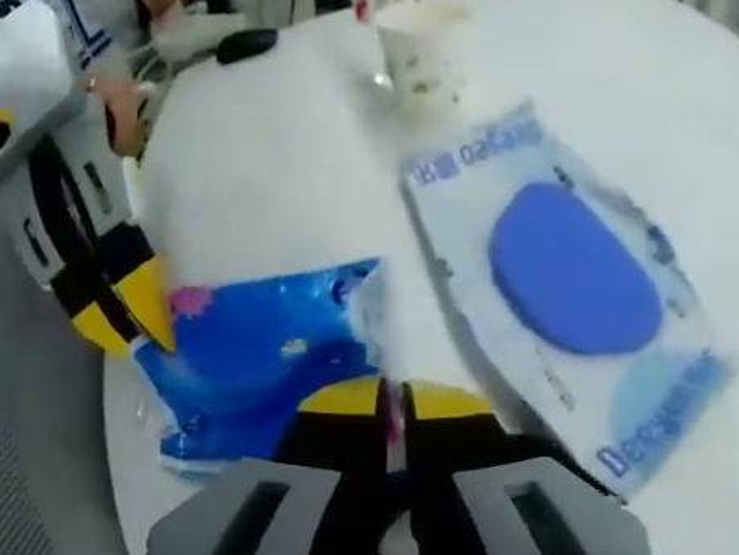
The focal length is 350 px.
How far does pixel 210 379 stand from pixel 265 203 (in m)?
0.126

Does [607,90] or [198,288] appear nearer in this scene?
[198,288]

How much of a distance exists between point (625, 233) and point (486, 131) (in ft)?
0.348

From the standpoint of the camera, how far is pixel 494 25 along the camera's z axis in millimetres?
330

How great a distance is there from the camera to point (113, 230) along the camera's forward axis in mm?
126

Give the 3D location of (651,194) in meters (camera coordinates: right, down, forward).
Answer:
(0.188, -0.049, 0.171)

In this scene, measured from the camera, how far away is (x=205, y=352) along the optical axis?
157 mm

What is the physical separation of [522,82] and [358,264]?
230 mm

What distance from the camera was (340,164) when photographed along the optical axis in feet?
0.770

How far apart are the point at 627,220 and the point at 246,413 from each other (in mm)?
230

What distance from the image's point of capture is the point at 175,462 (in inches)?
5.73

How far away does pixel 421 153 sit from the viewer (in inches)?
8.87

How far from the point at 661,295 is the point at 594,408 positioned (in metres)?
0.073

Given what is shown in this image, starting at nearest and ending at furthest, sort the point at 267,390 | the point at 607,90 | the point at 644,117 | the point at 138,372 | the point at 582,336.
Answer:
1. the point at 582,336
2. the point at 267,390
3. the point at 138,372
4. the point at 644,117
5. the point at 607,90

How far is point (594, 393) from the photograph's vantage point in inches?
4.71

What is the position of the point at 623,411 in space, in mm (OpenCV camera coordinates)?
(104, 62, 109)

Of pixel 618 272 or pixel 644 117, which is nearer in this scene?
pixel 618 272

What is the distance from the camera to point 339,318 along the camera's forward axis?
163 mm

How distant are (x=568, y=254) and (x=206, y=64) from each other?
1.820 feet

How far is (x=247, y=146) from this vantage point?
27.1 centimetres

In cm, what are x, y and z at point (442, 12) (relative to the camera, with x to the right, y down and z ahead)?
(4.9, -18.4, 18.7)

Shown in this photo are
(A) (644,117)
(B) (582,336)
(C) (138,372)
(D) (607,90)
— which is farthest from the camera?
(D) (607,90)

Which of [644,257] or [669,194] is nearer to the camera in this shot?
[644,257]
